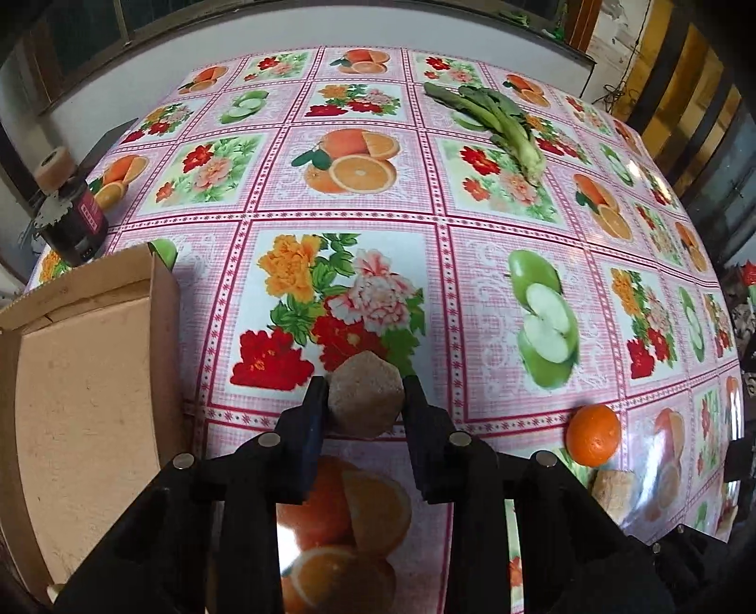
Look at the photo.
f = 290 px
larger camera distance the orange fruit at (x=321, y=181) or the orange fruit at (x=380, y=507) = the orange fruit at (x=321, y=181)
